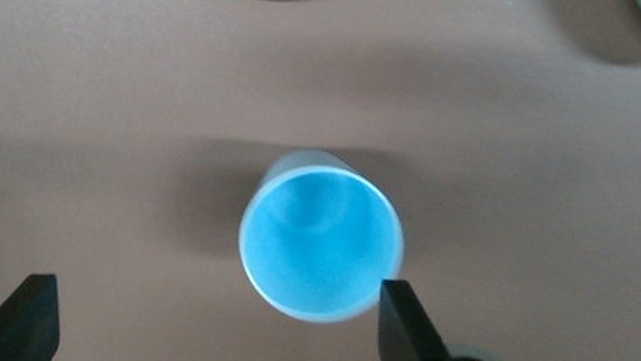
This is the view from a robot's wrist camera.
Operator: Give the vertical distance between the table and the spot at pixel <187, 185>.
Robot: 0 millimeters
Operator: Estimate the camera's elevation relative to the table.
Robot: 330 millimeters
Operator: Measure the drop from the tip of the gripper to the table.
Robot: 177 millimeters
